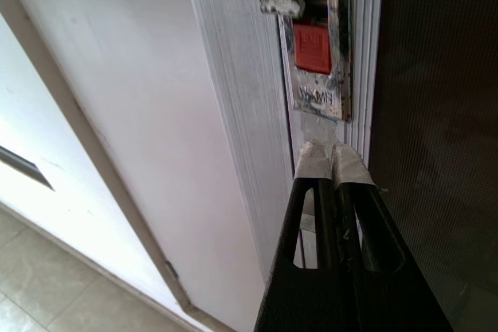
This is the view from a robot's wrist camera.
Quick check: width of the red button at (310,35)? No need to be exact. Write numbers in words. Thirteen millimetres
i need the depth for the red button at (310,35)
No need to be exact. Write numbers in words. One hundred thirty-two millimetres
